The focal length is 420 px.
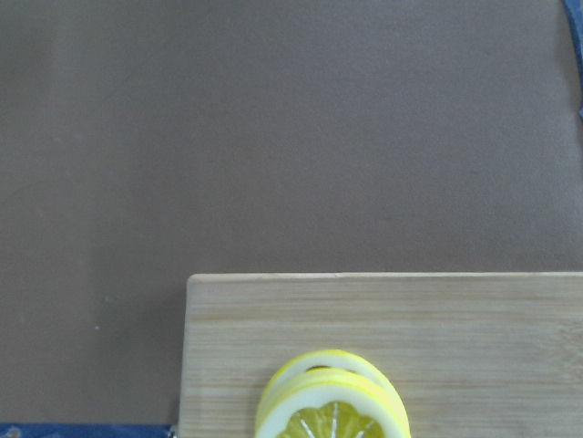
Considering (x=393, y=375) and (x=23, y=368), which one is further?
(x=23, y=368)

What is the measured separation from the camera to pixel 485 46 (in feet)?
0.700

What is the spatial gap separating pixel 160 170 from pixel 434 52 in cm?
15.2

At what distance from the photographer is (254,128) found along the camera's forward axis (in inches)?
8.44

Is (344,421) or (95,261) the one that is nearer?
(344,421)

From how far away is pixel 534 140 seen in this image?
0.202 meters

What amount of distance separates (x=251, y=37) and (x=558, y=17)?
0.517 ft

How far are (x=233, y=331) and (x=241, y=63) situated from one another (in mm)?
136

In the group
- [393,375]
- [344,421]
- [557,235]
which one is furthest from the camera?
[557,235]

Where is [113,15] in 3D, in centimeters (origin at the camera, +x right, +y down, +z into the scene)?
(-9.9, -11.2, 23.3)

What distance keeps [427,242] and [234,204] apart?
9.4cm

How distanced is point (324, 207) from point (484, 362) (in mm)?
95

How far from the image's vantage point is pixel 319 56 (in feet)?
0.720

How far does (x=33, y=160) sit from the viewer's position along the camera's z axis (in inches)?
8.66

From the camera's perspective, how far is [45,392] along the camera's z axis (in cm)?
19.6

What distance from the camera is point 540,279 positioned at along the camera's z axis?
0.569 ft

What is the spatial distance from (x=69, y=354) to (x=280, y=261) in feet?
0.357

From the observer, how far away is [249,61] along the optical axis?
22.2cm

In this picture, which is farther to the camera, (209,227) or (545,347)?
(209,227)

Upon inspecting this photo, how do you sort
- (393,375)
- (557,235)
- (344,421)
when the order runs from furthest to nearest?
(557,235) > (393,375) > (344,421)

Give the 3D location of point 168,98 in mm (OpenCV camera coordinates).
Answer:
(-65, -63, 221)

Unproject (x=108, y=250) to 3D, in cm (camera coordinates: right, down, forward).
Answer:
(-9.0, 1.6, 20.7)

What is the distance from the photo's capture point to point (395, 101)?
21.1 centimetres
